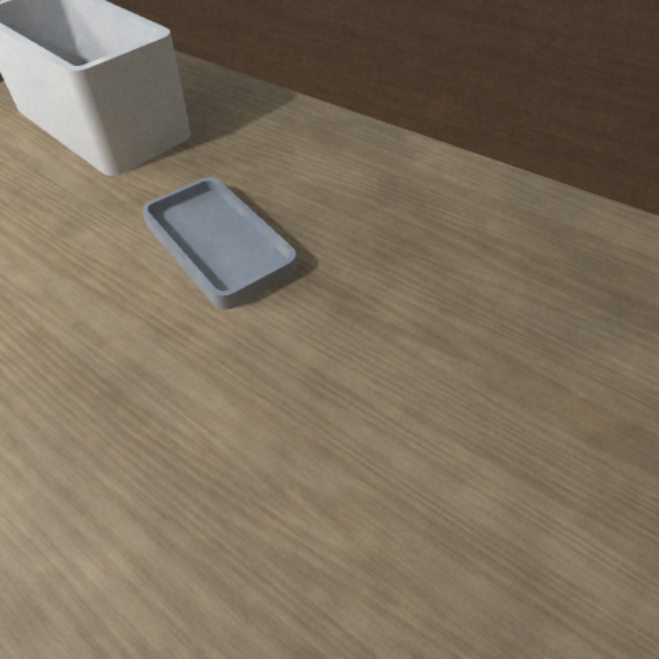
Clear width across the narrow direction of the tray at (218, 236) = 0.048 m
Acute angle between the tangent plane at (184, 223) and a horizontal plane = 0 deg
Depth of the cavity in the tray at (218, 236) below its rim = 0.008 m
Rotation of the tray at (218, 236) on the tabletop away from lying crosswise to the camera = 51 deg
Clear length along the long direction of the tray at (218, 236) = 0.093 m
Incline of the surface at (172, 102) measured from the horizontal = 90 deg
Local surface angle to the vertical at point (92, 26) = 0 deg
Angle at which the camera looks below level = 52 deg
